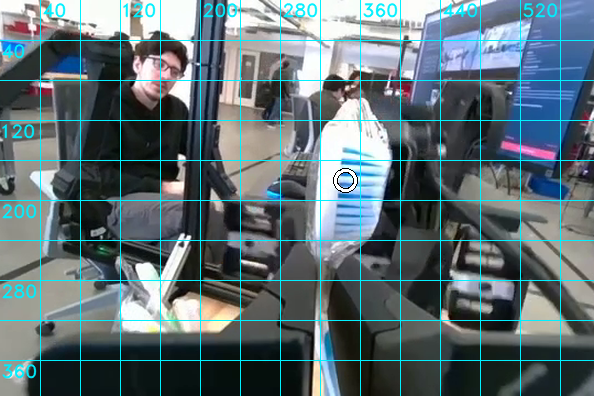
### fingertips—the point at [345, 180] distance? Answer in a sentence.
The straight-line distance between the gripper tips and the point at [345, 180] is 3.1 cm.

